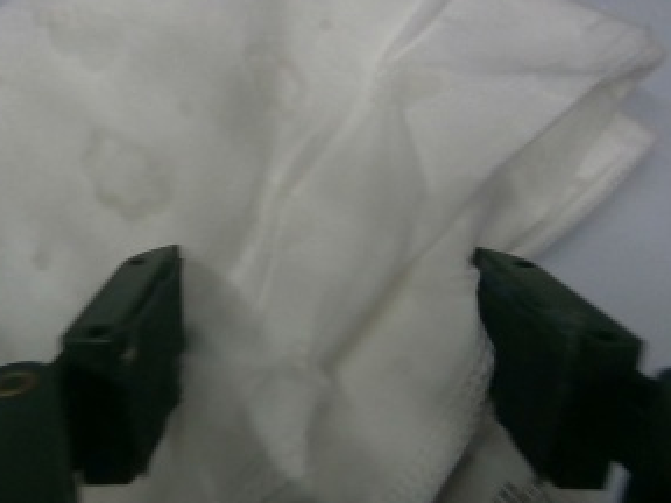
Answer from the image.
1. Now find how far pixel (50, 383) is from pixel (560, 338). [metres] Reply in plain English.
roughly 0.065 m
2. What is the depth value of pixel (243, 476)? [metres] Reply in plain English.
Close to 0.075 m.
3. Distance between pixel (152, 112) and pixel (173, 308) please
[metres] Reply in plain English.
Just about 0.038 m.
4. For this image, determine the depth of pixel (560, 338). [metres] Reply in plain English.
About 0.070 m.
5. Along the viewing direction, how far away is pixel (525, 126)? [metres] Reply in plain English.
0.096 m, roughly.
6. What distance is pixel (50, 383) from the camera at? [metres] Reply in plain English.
I'd say 0.057 m.
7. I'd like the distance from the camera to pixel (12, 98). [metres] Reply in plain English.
Depth: 0.087 m.
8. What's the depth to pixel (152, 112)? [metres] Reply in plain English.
I'd estimate 0.090 m.
